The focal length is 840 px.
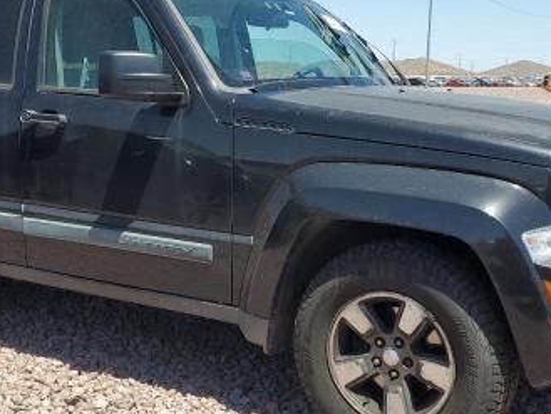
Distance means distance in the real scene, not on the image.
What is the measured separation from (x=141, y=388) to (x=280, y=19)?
2033mm

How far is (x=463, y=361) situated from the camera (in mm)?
3109

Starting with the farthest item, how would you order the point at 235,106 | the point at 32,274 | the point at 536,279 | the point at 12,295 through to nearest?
1. the point at 12,295
2. the point at 32,274
3. the point at 235,106
4. the point at 536,279

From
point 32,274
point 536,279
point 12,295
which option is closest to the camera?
point 536,279

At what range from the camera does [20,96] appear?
418cm

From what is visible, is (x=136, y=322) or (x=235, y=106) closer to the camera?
(x=235, y=106)

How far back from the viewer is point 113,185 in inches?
152

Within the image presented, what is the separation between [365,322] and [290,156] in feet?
2.40

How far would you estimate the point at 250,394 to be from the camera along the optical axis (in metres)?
3.98

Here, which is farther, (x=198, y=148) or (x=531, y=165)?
(x=198, y=148)

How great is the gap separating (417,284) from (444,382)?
390 mm

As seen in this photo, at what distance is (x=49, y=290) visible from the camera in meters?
5.59

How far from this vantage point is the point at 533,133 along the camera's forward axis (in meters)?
3.18

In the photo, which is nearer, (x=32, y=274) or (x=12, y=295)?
(x=32, y=274)

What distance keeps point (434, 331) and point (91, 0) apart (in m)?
2.30

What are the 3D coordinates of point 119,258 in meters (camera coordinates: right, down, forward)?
(-0.73, 0.24, 3.90)

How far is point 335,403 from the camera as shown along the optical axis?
339 centimetres

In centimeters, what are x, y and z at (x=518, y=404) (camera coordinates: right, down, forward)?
(111, 91, 386)

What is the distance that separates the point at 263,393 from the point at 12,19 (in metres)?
2.29

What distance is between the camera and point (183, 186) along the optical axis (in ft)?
12.1

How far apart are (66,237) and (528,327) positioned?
220 centimetres

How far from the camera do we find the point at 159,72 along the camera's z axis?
3647 mm

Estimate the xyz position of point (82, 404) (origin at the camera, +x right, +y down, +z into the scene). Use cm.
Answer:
(-90, 92, 387)
